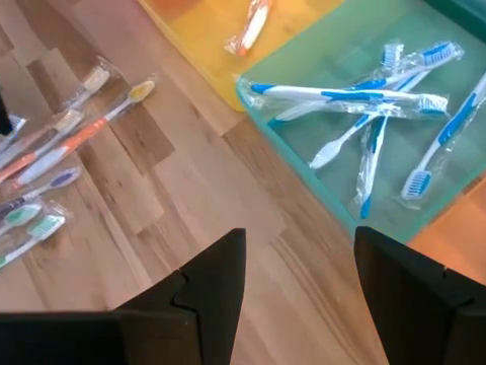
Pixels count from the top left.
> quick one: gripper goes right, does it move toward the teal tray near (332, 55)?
Yes.
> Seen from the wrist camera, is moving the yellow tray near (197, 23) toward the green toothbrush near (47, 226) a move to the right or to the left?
left
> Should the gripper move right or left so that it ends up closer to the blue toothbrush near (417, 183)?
right
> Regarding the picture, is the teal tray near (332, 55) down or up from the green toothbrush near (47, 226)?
up
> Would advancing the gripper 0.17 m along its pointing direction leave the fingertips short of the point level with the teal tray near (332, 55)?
Yes.
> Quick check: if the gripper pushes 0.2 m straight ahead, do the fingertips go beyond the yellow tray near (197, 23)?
No.
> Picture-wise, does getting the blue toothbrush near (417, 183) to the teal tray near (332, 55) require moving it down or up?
up
